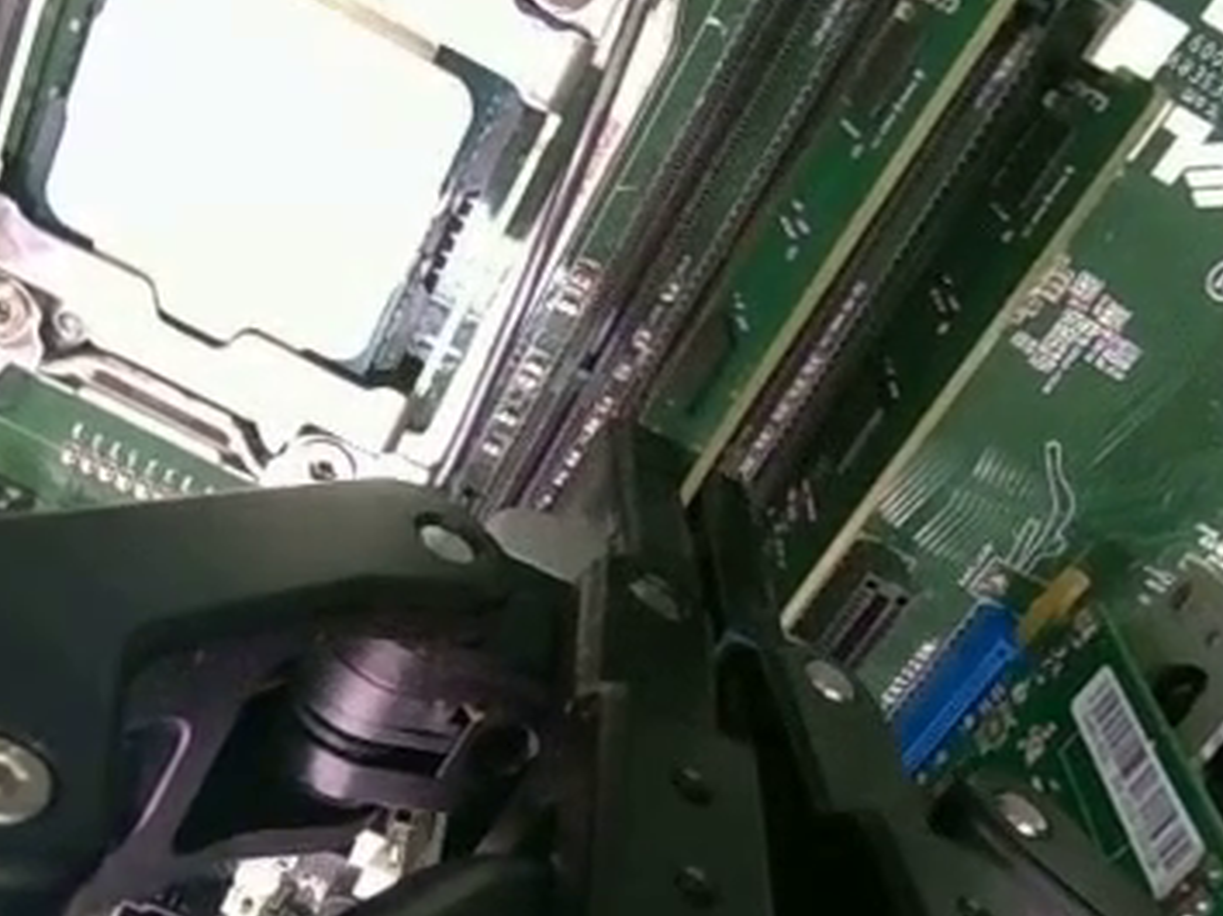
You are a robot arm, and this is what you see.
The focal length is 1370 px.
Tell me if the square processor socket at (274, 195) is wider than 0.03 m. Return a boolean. true
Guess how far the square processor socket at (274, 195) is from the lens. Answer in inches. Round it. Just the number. 6
